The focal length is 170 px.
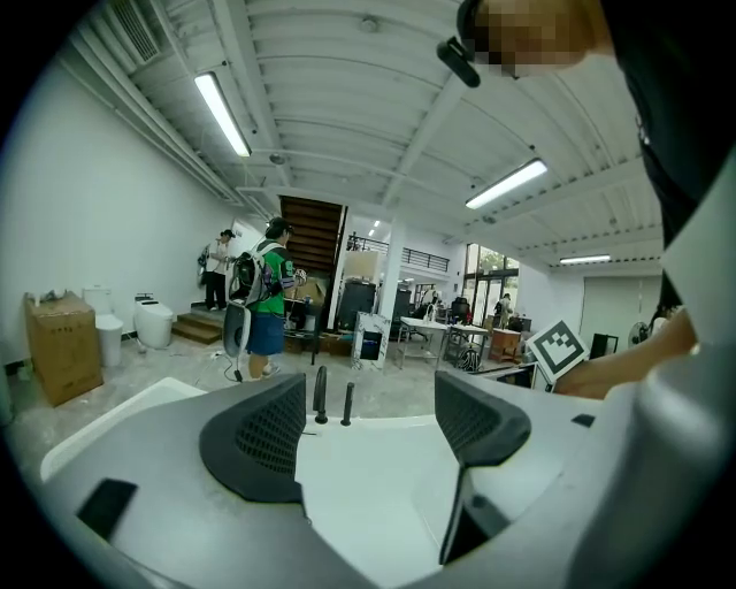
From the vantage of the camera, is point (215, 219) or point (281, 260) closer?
point (281, 260)

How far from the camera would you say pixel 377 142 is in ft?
5.58

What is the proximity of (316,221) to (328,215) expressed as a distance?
1.138ft

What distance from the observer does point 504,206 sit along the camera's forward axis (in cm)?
229.9

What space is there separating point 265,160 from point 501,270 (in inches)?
256.59

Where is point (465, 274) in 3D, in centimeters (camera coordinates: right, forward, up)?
(304.3, 519.3, 53.1)

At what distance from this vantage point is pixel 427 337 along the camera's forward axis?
3.56 metres

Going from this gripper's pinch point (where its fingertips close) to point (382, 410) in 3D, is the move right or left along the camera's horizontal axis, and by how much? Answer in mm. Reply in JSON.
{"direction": "right", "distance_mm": 110}

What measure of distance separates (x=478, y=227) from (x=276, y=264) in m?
3.67

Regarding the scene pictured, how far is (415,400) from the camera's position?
1.81m

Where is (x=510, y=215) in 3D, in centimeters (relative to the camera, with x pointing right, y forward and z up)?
(226.9, 225.4, 122.7)

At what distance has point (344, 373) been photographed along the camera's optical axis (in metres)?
2.23

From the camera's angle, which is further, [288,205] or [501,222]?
[288,205]

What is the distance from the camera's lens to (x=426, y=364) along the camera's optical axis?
3.00 meters

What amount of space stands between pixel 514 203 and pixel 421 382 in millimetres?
3131

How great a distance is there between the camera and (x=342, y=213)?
348.4cm

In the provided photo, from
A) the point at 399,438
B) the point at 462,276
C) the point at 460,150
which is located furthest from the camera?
the point at 462,276

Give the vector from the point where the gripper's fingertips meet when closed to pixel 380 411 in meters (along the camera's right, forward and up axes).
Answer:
(0.085, 1.443, -1.171)

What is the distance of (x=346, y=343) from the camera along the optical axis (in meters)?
2.83

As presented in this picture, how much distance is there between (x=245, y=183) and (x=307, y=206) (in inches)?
50.53

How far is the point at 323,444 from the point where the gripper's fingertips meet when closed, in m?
0.68

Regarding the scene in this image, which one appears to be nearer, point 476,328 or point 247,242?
point 476,328

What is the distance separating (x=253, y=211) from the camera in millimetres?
3643

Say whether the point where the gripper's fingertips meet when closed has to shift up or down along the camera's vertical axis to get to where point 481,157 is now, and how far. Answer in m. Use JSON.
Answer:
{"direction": "up", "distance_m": 1.627}

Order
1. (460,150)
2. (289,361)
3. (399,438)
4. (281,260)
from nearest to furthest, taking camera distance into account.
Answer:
1. (399,438)
2. (281,260)
3. (460,150)
4. (289,361)

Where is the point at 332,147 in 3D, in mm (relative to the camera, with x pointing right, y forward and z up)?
(-499, 1876, 1884)

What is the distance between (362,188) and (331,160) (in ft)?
2.52
